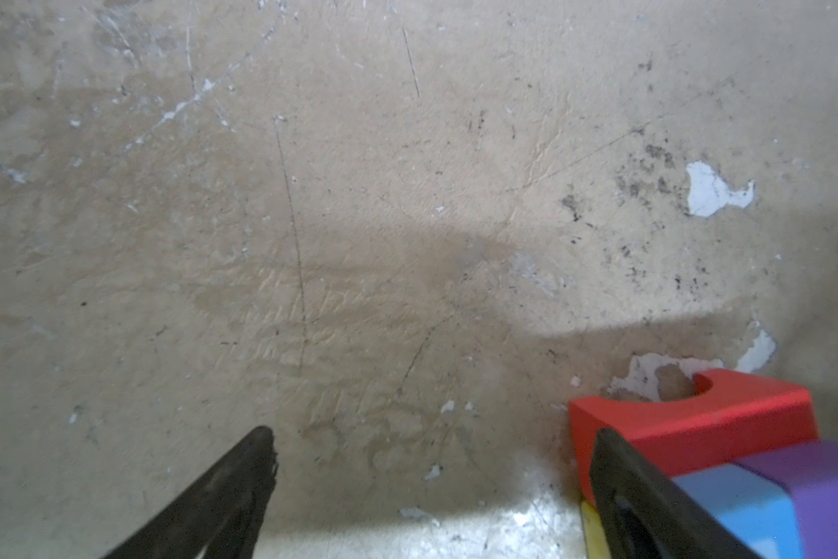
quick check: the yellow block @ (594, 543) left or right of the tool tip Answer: right
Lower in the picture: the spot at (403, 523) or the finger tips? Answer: the spot at (403, 523)
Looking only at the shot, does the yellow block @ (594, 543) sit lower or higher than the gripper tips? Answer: lower
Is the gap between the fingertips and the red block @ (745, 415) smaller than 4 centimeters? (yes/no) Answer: no
